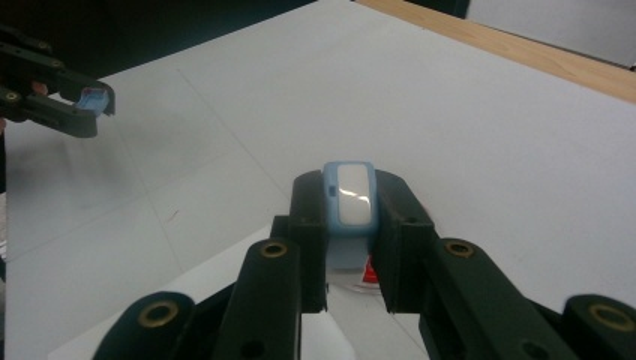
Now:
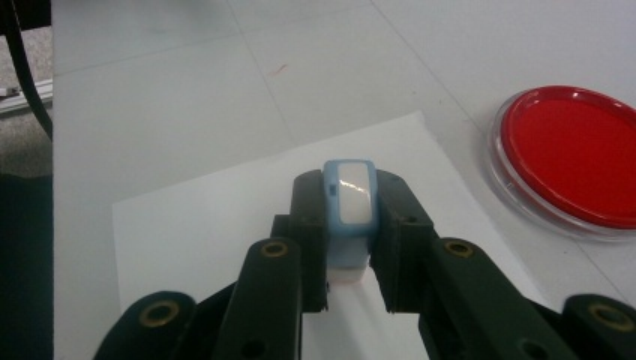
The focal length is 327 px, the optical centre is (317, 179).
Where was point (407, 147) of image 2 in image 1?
hidden
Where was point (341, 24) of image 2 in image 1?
[219, 168]
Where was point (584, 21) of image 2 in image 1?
[392, 123]
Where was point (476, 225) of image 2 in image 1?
hidden
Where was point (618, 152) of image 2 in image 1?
hidden
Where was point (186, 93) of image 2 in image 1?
[105, 251]
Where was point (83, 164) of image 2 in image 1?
[26, 328]
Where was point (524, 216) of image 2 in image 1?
[341, 287]
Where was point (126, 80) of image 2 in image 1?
[61, 251]
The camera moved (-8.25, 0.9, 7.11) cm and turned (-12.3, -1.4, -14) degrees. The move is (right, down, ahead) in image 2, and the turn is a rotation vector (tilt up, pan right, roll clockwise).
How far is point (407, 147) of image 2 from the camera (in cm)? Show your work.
Same point in image 1: hidden, so can't triangulate
Depth by eye: about 16.0 cm
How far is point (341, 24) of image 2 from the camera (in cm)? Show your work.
Same point in image 1: (219, 168)
Lens distortion: small
Corrected for the turn = (219, 168) rotated by (12.3, 1.4, 14) degrees = (238, 74)
Disparity in x = 238 - 341 = -103 px
Pixels from centre = 238 - 317 = -79 px
Depth = (focal length * move right - pixels from centre * move ahead) / disparity = (327 * (-8.25) - (-79) * 7.11) / (-103) = (-2697.75 - (-561.69)) / (-103) = -2136.06 / (-103) = 20.7 cm
